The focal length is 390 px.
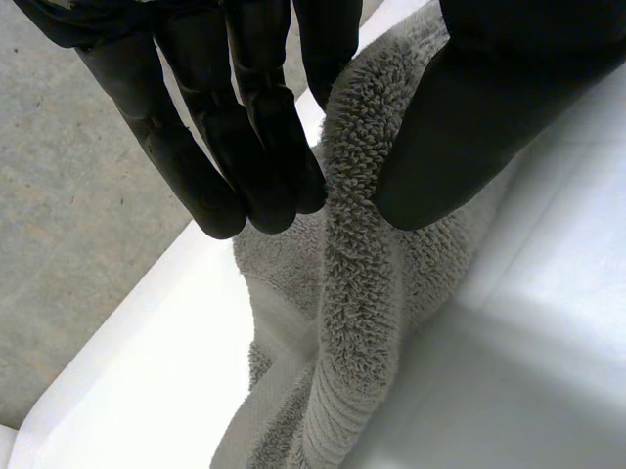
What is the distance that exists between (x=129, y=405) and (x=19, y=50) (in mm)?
475

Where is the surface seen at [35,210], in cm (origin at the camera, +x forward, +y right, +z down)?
(53.8, -39.3, -3.9)

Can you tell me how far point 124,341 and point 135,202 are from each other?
21.3 cm

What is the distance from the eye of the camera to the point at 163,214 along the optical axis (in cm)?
62.3

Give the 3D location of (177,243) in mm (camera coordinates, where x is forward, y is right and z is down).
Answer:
(619, -220, 10)

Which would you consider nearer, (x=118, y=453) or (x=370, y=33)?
(x=118, y=453)

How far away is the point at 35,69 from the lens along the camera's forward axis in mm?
510

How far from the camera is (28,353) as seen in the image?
566mm

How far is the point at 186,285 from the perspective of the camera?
51.7cm

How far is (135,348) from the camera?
49.2 centimetres

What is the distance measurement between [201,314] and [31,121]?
35.9 cm

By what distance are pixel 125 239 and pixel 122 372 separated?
21.7 cm

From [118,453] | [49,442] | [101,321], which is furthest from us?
[101,321]

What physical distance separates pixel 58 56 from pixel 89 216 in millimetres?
223

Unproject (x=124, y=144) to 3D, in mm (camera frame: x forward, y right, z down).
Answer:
(577, -286, -142)

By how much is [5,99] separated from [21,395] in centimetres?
42.8

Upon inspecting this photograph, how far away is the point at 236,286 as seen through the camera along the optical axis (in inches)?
17.47

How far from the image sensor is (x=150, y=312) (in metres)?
0.530

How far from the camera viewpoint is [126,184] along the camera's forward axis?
589 mm

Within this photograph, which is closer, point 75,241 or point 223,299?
point 223,299

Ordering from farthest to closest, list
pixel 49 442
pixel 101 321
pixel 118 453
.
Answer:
pixel 101 321, pixel 49 442, pixel 118 453

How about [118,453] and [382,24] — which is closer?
[118,453]

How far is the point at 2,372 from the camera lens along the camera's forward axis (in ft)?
1.821
